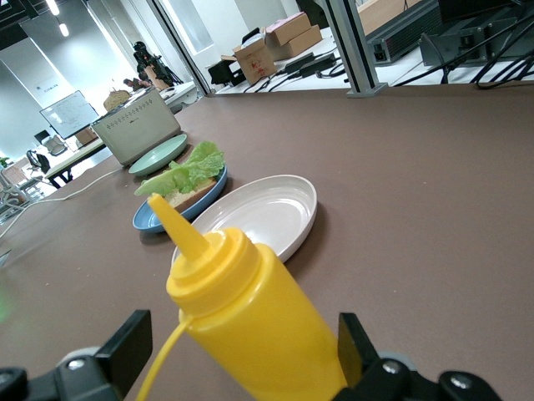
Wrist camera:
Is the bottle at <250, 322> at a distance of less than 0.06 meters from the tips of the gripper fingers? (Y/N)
Y
